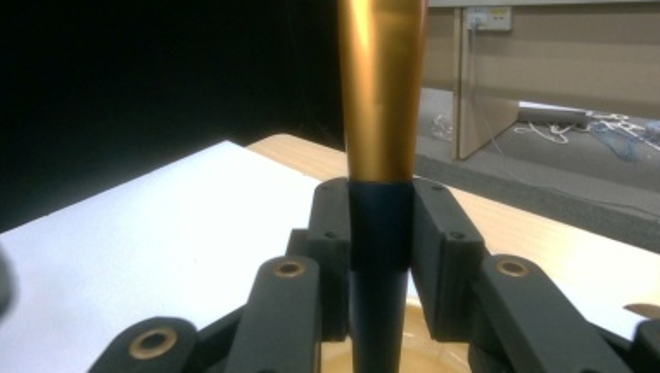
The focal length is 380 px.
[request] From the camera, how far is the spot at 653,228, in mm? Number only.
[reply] 1295
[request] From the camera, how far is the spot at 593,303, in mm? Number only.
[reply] 246
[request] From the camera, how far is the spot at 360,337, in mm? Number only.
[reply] 92
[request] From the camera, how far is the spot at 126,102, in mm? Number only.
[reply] 710
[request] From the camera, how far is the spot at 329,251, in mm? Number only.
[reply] 66
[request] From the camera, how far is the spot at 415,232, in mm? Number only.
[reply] 88
